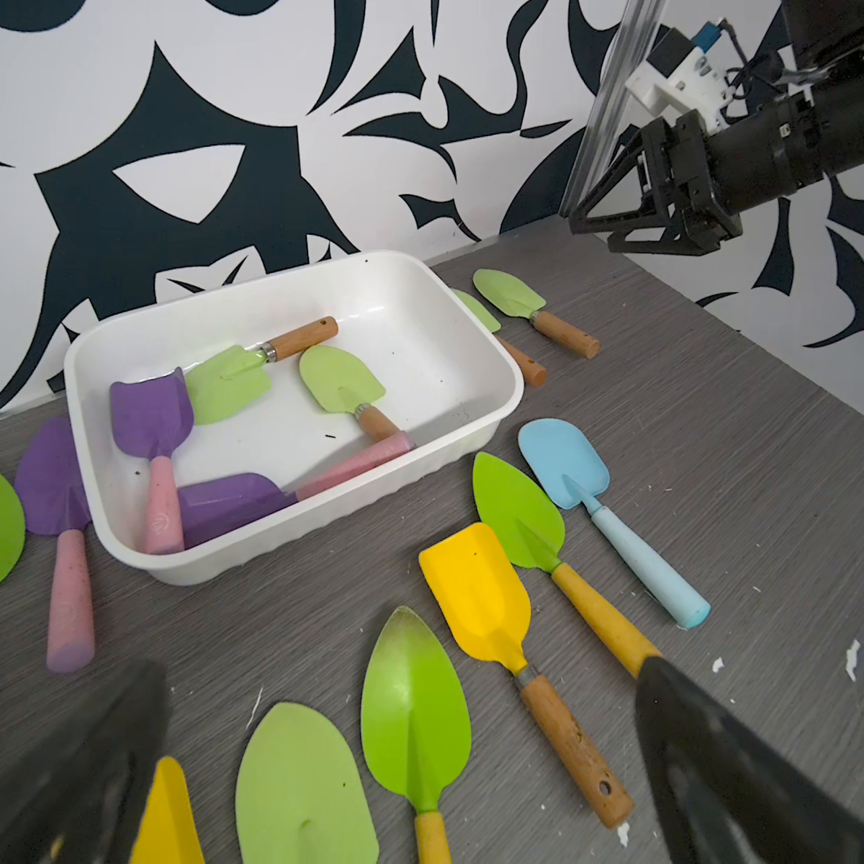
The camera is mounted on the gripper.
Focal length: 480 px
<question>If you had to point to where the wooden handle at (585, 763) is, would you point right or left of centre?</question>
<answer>right</answer>
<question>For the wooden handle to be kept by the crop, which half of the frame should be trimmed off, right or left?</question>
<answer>left</answer>
